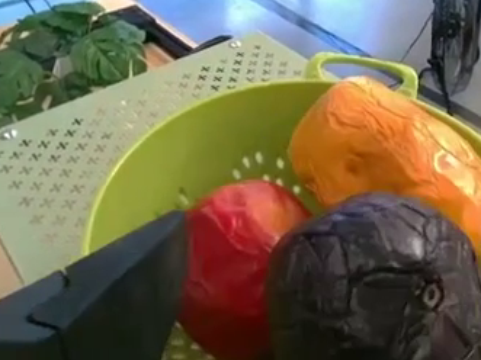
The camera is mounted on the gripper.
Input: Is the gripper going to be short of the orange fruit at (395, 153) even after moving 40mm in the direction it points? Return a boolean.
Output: True
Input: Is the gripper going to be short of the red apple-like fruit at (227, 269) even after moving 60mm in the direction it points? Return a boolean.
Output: False
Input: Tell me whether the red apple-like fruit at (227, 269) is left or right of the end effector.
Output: left
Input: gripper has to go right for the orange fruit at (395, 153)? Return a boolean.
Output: True
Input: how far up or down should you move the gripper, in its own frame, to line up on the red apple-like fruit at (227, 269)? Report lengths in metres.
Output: down: 0.031
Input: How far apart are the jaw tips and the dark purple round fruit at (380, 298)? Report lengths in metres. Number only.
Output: 0.018
